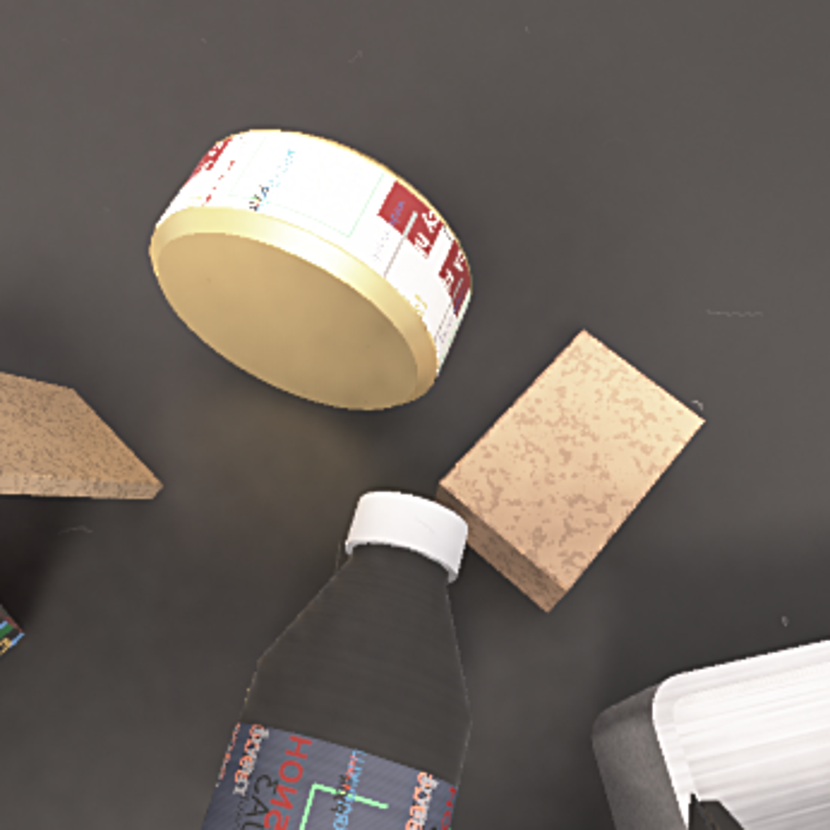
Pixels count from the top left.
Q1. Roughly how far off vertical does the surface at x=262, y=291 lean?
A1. Approximately 0°

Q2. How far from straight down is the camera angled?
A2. Approximately 26°

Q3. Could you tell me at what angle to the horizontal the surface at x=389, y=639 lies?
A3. Approximately 25°

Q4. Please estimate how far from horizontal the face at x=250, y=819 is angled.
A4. Approximately 35°

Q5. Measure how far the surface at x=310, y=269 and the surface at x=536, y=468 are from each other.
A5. Approximately 8.5 cm

